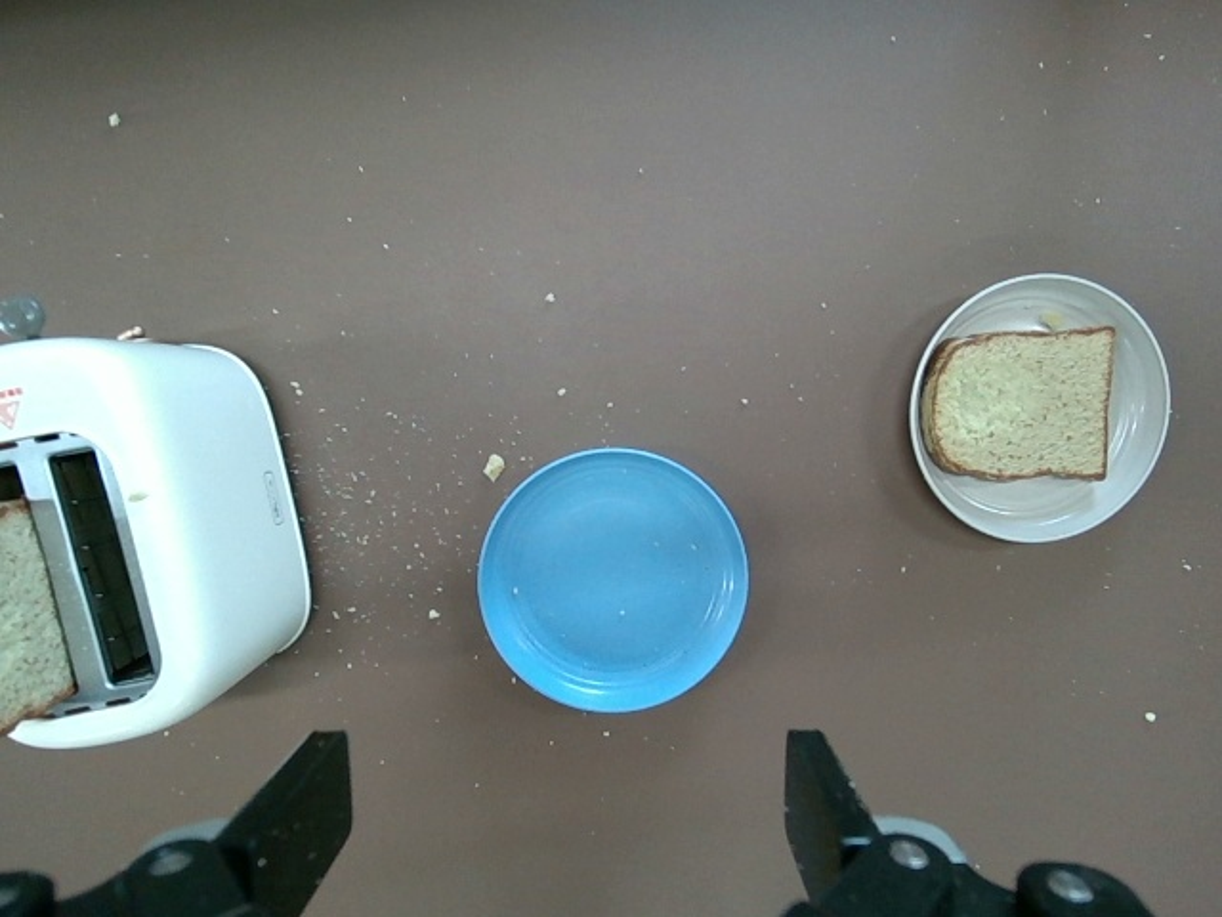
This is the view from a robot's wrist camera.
Q: Gust hitting the white toaster on its outward-facing side: would it move right or left in the photo?
A: Right.
Q: If this photo were printed on thin paper and viewed from the front, which side would the white toaster be on, right or left?
A: Left.
